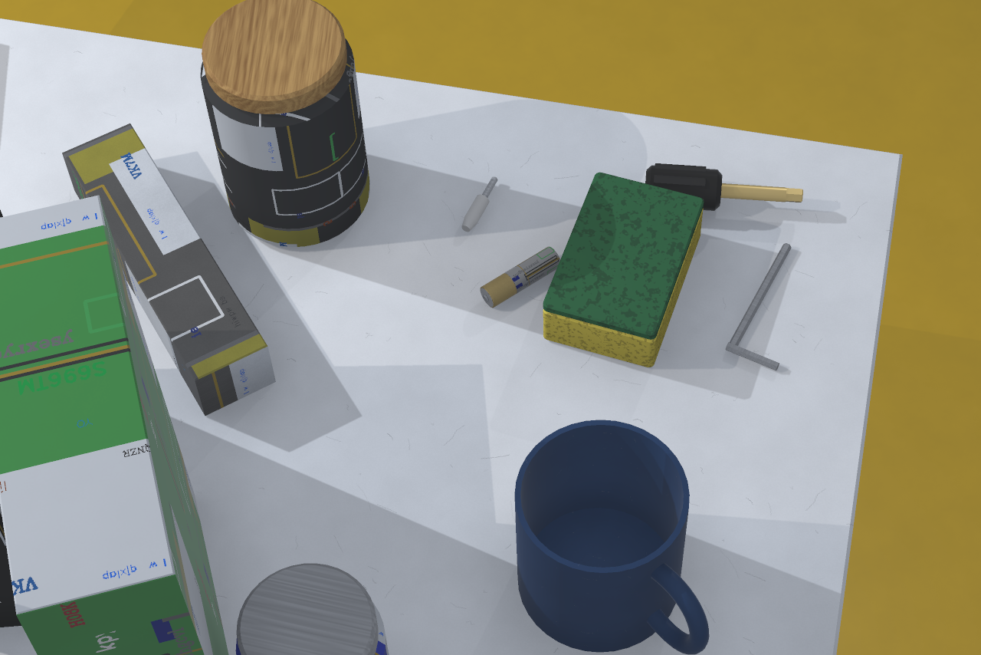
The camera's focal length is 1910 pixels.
How far is the box at pixel column 172, row 271 located from the sponge at pixel column 623, row 269?
I get 26.0 centimetres.
How far would I have to move to get from the screwdriver at pixel column 713, row 185 to the surface at column 674, row 42 in a straight line?
About 107.9 centimetres, straight-line.
i need the depth for the jar at pixel column 286, row 120
106.0 centimetres, roughly.
What is the depth separation between the sponge at pixel column 623, row 269 and the surface at column 674, row 42, the farther of the two?
It's 109.6 centimetres deeper.
Give the depth of the box at pixel column 172, row 271 relative to the camera.
Looks like 110.4 centimetres.
From the camera, how far is the screwdriver at pixel column 713, row 185?
Maybe 114.6 centimetres.
distance from camera to the surface at column 832, row 496?
105.3 centimetres, roughly.
